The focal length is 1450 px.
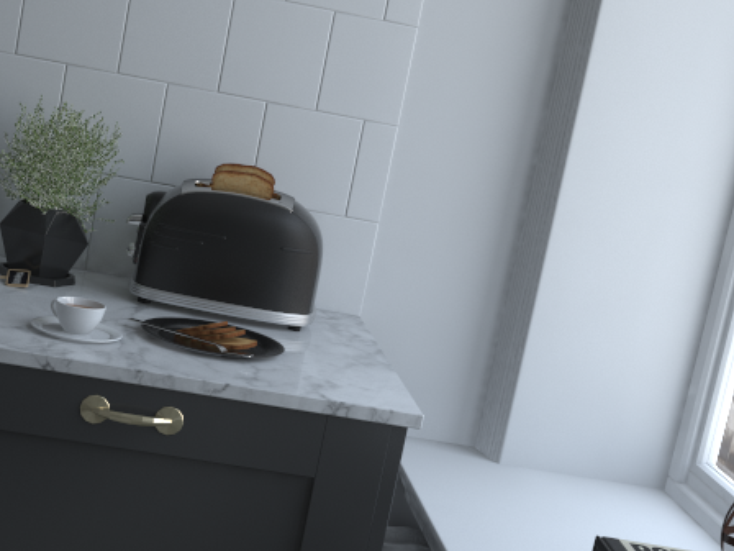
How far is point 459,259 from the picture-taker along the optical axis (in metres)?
2.52

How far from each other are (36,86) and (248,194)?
42cm

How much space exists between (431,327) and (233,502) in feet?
2.37

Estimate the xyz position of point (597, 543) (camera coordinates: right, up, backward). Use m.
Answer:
(0.27, -0.32, -1.71)

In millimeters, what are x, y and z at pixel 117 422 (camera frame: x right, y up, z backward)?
(-322, -189, -1857)

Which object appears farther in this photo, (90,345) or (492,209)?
(492,209)

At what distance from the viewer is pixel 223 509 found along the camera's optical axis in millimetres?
1907

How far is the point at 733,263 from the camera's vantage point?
96.5 inches

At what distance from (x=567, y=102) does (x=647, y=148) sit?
15 cm

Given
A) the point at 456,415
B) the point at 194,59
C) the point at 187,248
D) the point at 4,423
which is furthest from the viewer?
the point at 456,415

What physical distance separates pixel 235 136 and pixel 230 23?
19cm

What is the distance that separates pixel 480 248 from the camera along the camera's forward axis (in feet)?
8.27

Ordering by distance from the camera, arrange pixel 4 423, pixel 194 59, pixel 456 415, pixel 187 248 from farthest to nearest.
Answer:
pixel 456 415 > pixel 194 59 > pixel 187 248 > pixel 4 423

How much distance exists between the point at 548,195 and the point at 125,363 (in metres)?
0.89

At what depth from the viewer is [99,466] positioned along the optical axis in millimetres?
1874

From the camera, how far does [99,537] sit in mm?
1890

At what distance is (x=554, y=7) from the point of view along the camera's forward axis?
2465 mm

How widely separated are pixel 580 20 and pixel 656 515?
82 centimetres

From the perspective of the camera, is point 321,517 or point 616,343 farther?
point 616,343

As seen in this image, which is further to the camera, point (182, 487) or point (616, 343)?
point (616, 343)

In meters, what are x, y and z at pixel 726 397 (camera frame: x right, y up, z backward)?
(0.60, -0.21, -2.46)

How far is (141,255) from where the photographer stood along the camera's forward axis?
7.37 feet

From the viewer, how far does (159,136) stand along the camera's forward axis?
2.41 meters
